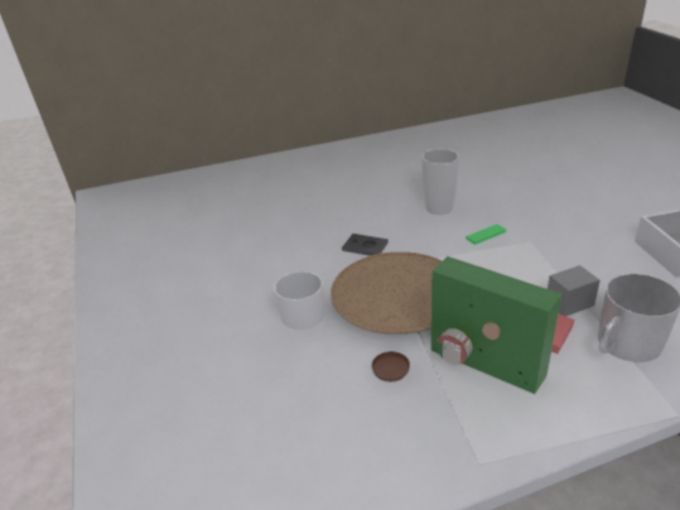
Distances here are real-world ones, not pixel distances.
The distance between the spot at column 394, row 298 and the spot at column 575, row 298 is 0.281 meters.
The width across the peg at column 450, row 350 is 0.047 meters.
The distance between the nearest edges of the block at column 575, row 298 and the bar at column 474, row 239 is 0.198 meters.
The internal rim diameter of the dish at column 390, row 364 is 0.052 meters.
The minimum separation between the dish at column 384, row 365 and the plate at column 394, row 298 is 0.033 meters.
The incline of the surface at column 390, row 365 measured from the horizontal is 0°.
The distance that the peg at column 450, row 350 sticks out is 0.019 meters.
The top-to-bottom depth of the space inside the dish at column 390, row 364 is 0.008 meters.
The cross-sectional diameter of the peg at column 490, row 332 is 0.023 meters.
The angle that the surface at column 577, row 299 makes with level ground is 90°.
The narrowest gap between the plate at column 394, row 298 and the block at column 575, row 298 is 0.126 meters.
